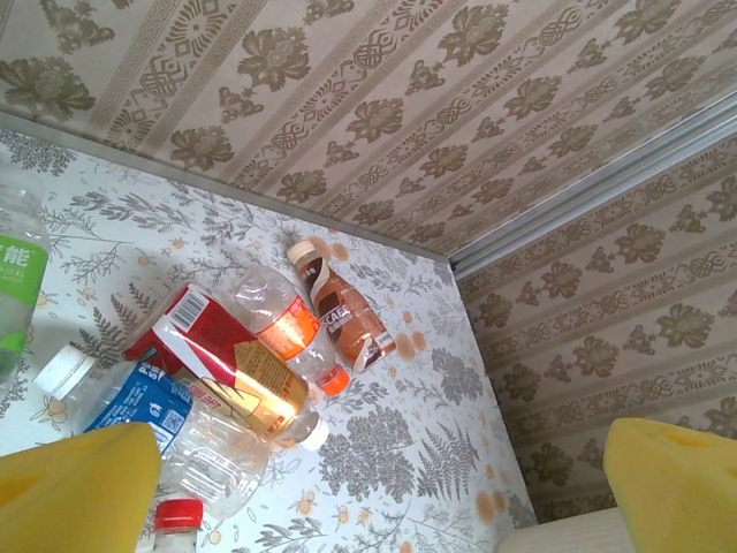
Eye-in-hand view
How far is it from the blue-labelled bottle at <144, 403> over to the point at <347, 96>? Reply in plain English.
About 34.9 cm apart.
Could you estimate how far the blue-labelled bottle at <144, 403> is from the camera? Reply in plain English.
Around 28.7 cm.
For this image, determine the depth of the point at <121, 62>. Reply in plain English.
I'd say 37.6 cm.
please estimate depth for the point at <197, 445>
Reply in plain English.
About 30.3 cm.
